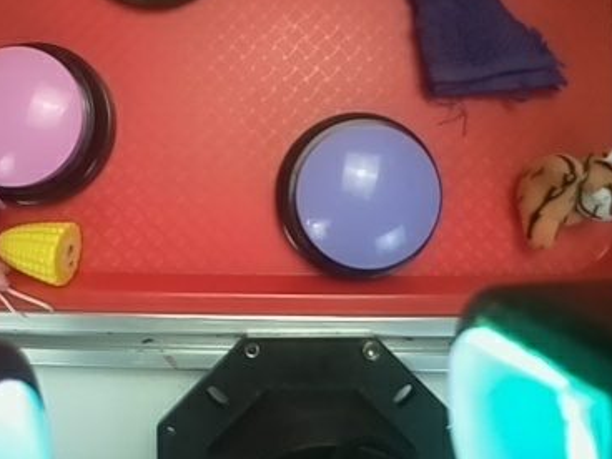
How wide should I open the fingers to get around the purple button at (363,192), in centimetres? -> Around 7.9 centimetres across.
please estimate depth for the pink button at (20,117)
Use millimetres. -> I'd estimate 263 millimetres.
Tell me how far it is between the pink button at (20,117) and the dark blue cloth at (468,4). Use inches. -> Around 9.2 inches.
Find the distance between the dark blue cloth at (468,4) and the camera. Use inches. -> 11.1 inches.
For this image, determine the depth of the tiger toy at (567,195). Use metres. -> 0.263 metres from the camera.
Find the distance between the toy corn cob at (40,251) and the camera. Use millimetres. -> I'd say 267 millimetres.
